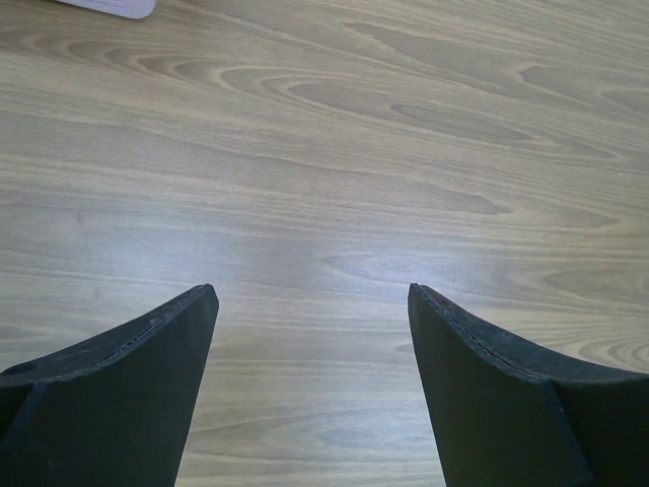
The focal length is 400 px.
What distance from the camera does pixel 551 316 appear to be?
0.37 meters

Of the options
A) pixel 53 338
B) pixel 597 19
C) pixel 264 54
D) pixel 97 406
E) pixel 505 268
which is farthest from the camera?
pixel 597 19

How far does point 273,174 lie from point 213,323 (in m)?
0.19

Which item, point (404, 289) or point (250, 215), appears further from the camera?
point (404, 289)

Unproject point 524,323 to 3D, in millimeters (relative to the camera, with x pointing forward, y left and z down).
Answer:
(361, -181, 68)

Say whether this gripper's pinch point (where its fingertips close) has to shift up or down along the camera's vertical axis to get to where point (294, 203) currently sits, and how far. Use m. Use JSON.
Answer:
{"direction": "up", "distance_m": 0.053}

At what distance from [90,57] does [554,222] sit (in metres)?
0.43

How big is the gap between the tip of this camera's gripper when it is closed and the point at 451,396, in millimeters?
66

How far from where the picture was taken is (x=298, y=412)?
297 millimetres

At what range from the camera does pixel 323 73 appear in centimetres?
34.7

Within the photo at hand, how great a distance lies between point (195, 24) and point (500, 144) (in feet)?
0.97

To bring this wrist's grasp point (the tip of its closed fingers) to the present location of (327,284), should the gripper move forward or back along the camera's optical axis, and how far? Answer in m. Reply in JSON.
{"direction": "forward", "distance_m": 0.168}

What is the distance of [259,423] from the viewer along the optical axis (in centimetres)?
28.8

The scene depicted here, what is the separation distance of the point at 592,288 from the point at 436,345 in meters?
0.36

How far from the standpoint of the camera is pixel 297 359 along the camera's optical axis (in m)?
0.30

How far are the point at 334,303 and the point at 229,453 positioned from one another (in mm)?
131

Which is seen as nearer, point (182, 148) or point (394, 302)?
point (182, 148)

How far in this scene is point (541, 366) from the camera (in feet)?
0.23

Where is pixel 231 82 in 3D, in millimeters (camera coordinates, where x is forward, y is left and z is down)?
(323, 78, -136)

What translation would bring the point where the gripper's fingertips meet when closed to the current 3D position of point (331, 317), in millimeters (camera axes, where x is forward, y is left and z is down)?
(165, -9, 37)

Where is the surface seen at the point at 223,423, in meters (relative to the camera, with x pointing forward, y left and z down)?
(0.282, 0.074, 0.125)

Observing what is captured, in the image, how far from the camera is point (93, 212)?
11.08 inches

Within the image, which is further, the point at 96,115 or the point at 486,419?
the point at 96,115

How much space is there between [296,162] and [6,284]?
221 millimetres

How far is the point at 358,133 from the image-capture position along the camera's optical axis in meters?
0.35

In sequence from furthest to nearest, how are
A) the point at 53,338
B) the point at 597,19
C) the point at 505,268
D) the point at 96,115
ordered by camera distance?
1. the point at 597,19
2. the point at 505,268
3. the point at 96,115
4. the point at 53,338

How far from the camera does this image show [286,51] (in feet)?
1.12
